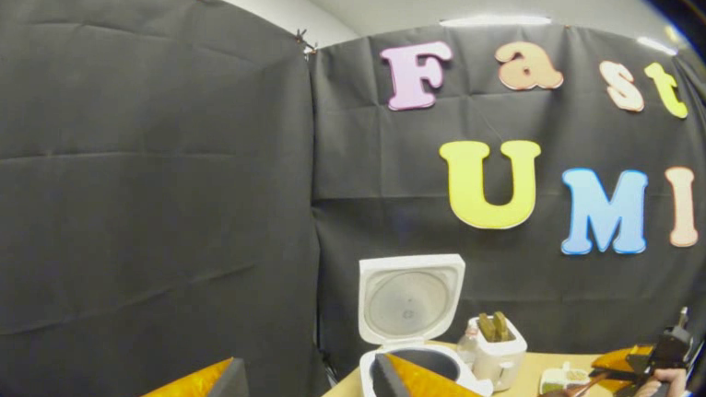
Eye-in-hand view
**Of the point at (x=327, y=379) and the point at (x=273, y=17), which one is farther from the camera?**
the point at (x=273, y=17)

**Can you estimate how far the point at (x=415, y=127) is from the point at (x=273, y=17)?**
about 187.5 cm

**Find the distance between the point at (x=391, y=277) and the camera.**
about 66.0 cm

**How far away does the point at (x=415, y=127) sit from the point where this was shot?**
about 110.2 cm

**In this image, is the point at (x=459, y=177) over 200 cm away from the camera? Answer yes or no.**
no

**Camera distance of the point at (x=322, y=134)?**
about 127.5 cm

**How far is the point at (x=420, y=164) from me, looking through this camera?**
about 107.8 cm

